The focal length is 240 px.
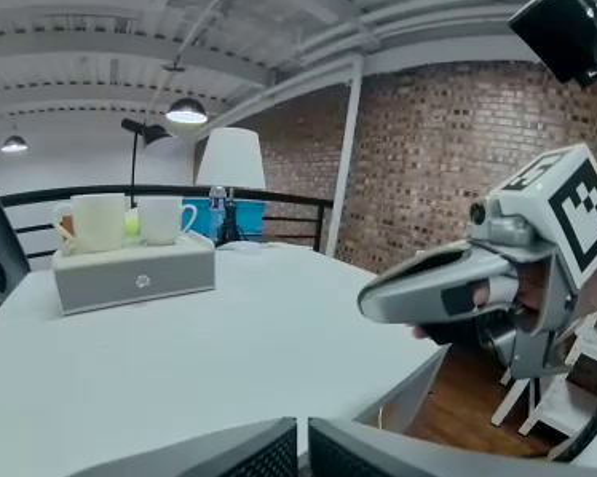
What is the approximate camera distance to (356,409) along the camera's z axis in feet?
0.55

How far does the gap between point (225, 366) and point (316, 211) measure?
2.78m

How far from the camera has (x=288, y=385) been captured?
0.19 m

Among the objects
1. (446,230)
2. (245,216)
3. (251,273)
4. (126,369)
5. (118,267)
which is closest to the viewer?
(126,369)

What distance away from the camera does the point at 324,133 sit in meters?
2.98

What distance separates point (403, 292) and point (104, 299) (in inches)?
14.74

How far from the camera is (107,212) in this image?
322mm

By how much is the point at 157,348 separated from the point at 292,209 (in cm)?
309.3

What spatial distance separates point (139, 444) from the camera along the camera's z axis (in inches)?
4.15

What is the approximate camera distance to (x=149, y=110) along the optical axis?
458.5 cm

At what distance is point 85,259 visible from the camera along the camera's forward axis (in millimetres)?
275

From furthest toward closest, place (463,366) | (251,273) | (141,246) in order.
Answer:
(463,366) > (251,273) > (141,246)

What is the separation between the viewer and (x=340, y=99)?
2779mm

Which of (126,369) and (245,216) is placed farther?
(245,216)

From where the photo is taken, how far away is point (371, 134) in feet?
8.06

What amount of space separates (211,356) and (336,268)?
1.538 ft

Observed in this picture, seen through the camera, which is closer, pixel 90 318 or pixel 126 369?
pixel 126 369

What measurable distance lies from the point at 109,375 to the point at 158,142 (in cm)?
92.0

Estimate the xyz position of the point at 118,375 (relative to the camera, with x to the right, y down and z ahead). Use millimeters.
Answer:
(-169, 117, 167)

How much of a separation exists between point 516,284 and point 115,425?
29.8 centimetres

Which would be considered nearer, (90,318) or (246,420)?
(246,420)

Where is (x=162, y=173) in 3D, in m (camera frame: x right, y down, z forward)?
(-3.041, -1.591, 5.170)

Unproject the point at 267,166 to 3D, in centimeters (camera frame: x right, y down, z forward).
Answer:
(-49.0, -115.6, 391.2)
